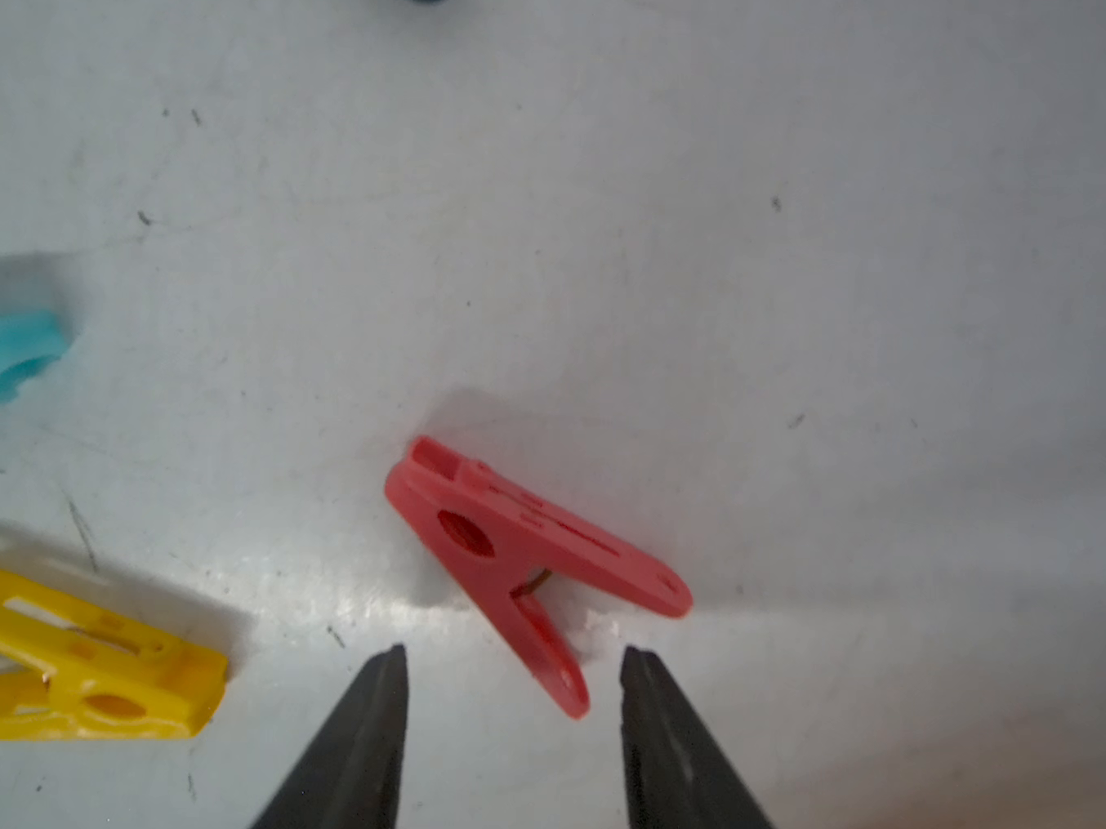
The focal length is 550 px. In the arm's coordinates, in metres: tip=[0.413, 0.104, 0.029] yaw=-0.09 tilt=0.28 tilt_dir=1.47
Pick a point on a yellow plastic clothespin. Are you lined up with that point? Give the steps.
Yellow plastic clothespin: at (112, 678)
Where the gripper would land: (521, 663)
Offset right in the image ≈ -0.074 m
Offset up in the image ≈ -0.003 m
Image right, in the arm's axes = (cos(yaw), sin(yaw)) = (cos(-0.09), sin(-0.09)) = (0.996, -0.090)
Image up, in the arm's axes = (-sin(yaw), cos(yaw)) = (0.090, 0.996)
Move = offset right × image right + offset up × image up = -0.074 × (0.996, -0.090) + (-0.003) × (0.090, 0.996) = (-0.074, 0.004) m
New position = tip + move = (0.413, 0.104) + (-0.074, 0.004) = (0.339, 0.108) m
Distance to move = √((-0.074)² + 0.004²) = 0.074 m
Lined up (within 0.02 m)? 0.074 ≥ 0.02, so no
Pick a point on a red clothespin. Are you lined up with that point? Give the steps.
Red clothespin: at (493, 531)
Where the gripper would land: (521, 663)
Offset right in the image ≈ -0.005 m
Offset up in the image ≈ 0.026 m
Image right, in the arm's axes = (cos(yaw), sin(yaw)) = (cos(-0.09), sin(-0.09)) = (0.996, -0.090)
Image up, in the arm's axes = (-sin(yaw), cos(yaw)) = (0.090, 0.996)
Move = offset right × image right + offset up × image up = -0.005 × (0.996, -0.090) + 0.026 × (0.090, 0.996) = (-0.003, 0.026) m
New position = tip + move = (0.413, 0.104) + (-0.003, 0.026) = (0.410, 0.130) m
Distance to move = √((-0.003)² + 0.026²) = 0.026 m
Lined up (within 0.02 m)? 0.026 ≥ 0.02, so no
